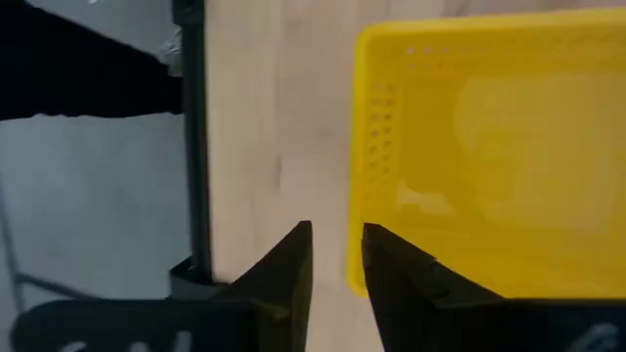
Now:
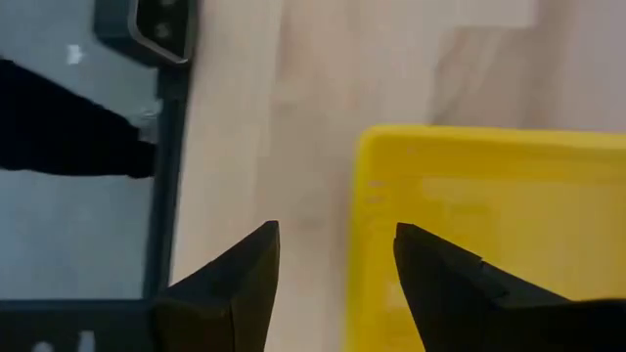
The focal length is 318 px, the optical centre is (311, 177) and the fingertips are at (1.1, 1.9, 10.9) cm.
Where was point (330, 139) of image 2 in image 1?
[341, 48]
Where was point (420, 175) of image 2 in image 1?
[422, 76]
